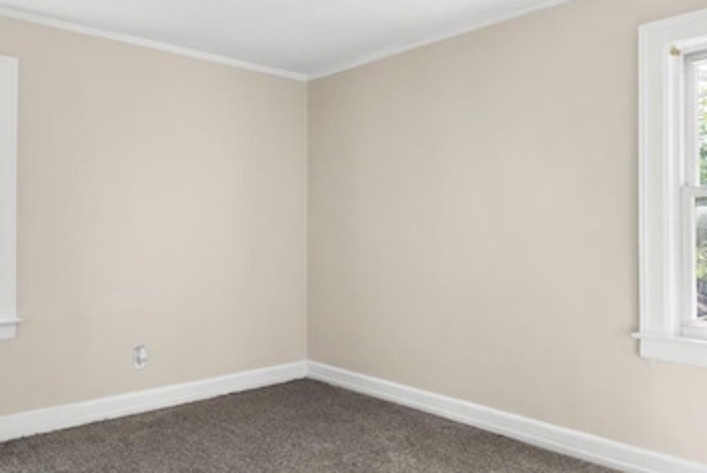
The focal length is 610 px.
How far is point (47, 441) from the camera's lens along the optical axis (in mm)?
3330

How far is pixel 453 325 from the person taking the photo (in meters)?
3.96

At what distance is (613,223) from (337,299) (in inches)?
84.7

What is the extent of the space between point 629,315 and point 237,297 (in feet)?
8.56

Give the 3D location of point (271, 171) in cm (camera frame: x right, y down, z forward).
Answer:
(-65, -51, 471)

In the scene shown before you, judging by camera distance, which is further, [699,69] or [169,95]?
[169,95]

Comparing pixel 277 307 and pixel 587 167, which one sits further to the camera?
pixel 277 307

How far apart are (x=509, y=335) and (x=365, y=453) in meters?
1.09

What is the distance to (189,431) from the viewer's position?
356 centimetres

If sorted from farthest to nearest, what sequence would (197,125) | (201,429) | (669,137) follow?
1. (197,125)
2. (201,429)
3. (669,137)

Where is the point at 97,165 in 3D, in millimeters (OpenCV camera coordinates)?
(-1630, -451, 3738)

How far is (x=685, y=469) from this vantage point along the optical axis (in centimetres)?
297

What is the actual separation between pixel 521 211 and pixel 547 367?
88cm

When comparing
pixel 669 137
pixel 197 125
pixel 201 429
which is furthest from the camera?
pixel 197 125

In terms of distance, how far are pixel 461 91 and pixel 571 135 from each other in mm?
788

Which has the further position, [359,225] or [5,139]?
[359,225]

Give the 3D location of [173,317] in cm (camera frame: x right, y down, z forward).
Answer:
(-125, 56, 415)

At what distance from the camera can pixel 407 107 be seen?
4.18m

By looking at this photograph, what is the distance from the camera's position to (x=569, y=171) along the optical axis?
339 centimetres

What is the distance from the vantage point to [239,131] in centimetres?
450

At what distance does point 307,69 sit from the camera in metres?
4.76

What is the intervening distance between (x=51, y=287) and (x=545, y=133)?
119 inches

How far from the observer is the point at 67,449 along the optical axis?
3219mm
